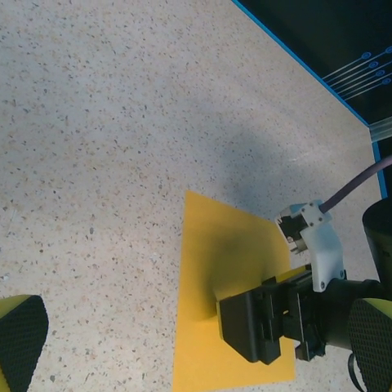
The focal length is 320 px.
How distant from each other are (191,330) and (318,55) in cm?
60.2

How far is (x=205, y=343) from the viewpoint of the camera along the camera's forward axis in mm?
306

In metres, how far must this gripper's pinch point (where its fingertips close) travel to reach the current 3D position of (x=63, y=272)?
0.173

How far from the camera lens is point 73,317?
23.0 cm

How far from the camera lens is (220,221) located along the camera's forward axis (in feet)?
1.186

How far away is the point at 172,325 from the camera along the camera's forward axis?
0.286 m

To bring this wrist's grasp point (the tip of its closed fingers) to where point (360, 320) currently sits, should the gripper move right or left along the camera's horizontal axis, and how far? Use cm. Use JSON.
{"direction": "right", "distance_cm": 4.5}

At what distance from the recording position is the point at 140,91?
32.7 centimetres

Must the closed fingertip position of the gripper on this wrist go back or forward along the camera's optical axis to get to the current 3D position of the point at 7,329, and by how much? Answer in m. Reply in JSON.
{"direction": "back", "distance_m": 0.017}

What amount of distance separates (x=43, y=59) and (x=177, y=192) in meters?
0.169

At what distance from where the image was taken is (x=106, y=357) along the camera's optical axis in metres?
0.239

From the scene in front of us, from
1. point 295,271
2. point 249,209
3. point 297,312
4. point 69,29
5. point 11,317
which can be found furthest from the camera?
point 249,209

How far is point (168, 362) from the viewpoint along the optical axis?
0.274 m

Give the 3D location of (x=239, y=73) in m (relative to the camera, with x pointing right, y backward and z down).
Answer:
(0.064, -0.465, -0.180)

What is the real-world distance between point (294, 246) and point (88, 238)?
17.7 centimetres

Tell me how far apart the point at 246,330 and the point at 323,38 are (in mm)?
581

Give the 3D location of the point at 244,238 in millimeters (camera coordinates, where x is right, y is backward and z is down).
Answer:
(58, -382, 51)

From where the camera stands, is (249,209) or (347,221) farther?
(347,221)

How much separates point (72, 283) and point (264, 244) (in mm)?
248

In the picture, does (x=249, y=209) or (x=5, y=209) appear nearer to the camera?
(x=5, y=209)

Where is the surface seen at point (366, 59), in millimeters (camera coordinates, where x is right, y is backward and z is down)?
(355, -658, -285)

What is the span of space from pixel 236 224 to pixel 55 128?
0.222 m

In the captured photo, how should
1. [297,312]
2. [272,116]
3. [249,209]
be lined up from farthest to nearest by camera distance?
[272,116]
[249,209]
[297,312]

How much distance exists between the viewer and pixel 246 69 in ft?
1.574

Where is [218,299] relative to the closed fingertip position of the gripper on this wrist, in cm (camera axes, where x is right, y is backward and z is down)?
(2.3, -23.8, 7.3)

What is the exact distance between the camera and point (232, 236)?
0.368 m

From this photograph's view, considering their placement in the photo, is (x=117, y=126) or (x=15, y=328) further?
(x=117, y=126)
